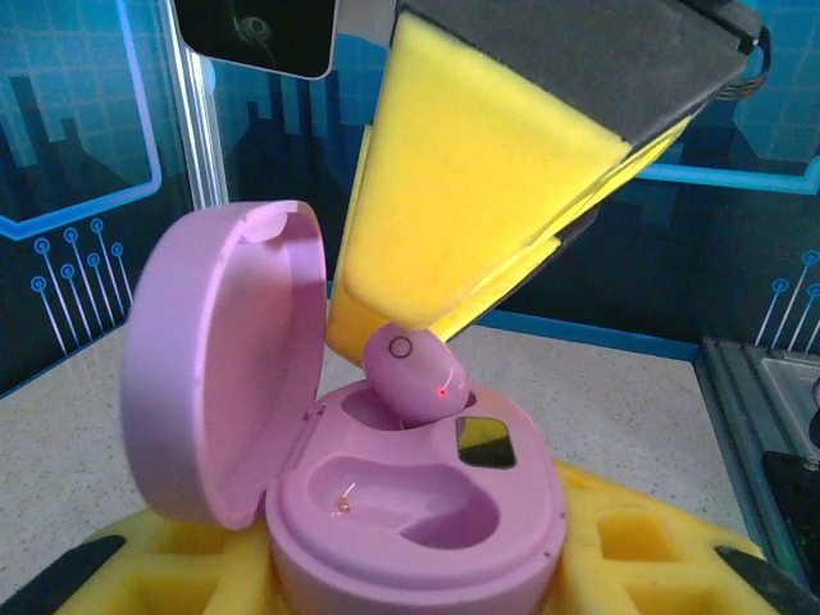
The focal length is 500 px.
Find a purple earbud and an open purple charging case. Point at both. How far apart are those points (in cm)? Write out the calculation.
Purple earbud: at (414, 374), depth ≈ 8.3 cm
Open purple charging case: at (410, 513), depth ≈ 6.5 cm
Difference across the image ≈ 1.6 cm
Depth difference = 8.3 − 6.5 = 1.8 cm
Straight-line distance = √(difference across the image² + depth difference²) = √(1.6² + 1.8²) = 2.4 cm
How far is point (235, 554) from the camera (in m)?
0.058
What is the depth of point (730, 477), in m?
0.442
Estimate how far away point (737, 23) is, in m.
0.083
